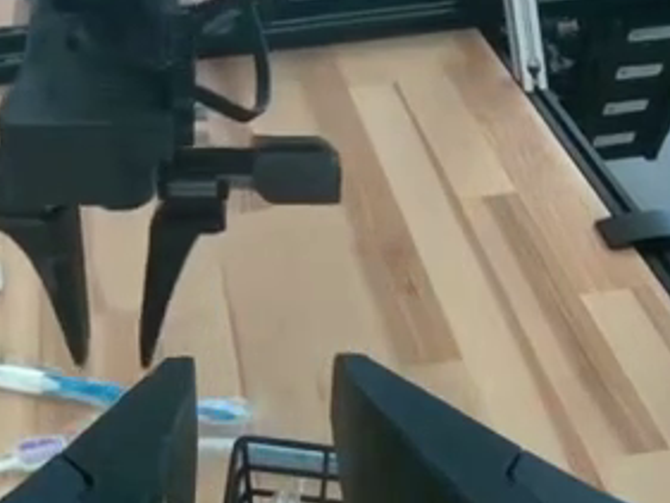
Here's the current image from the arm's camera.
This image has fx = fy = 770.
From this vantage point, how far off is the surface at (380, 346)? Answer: 0.483 meters
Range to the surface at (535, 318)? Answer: 0.507 meters
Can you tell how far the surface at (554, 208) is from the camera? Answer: 0.580 meters
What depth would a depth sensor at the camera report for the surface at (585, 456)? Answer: 0.439 meters
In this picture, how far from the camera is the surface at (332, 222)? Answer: 0.560 meters
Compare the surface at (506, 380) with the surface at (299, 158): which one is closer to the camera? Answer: The surface at (299, 158)
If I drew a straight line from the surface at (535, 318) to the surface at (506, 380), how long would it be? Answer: 0.055 meters
